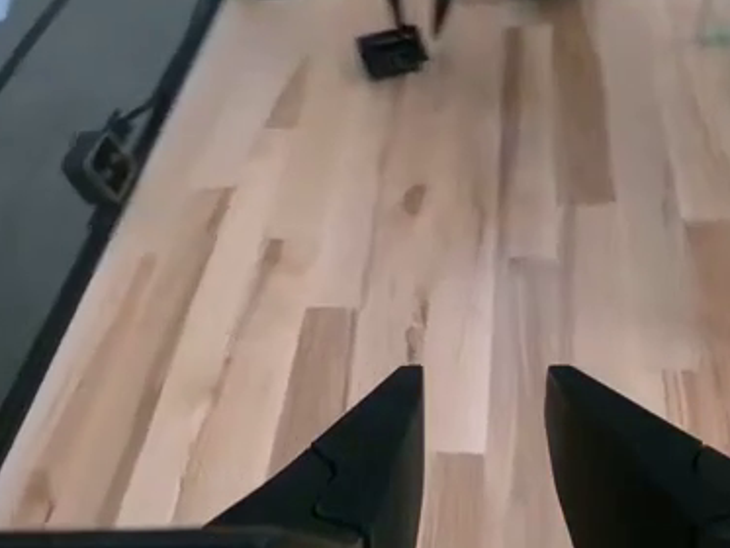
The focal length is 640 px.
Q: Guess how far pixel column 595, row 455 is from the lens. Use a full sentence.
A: Pixel column 595, row 455 has a depth from the camera of 3.1 in.
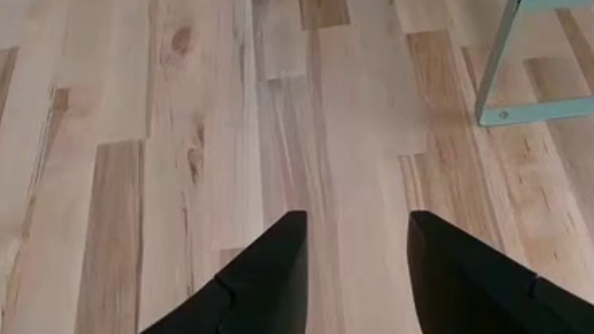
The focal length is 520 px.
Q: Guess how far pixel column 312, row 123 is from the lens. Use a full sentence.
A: Pixel column 312, row 123 has a depth from the camera of 16.2 in.
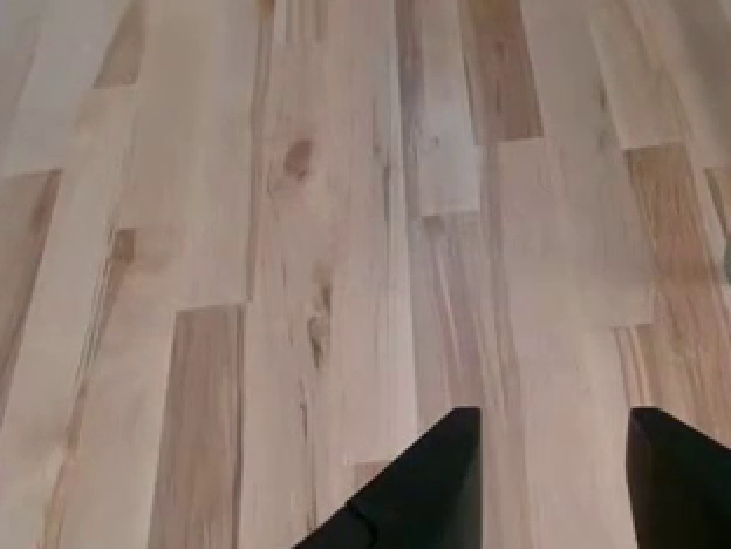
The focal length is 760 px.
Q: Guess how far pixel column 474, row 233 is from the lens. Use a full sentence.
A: Pixel column 474, row 233 has a depth from the camera of 16.8 in.
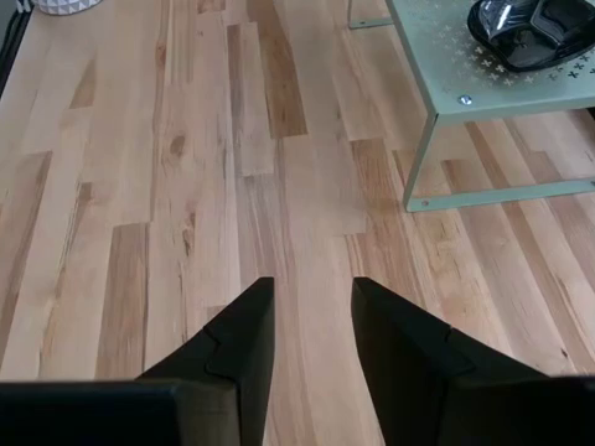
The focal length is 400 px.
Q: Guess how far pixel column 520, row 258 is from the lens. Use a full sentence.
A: Pixel column 520, row 258 has a depth from the camera of 14.9 in.
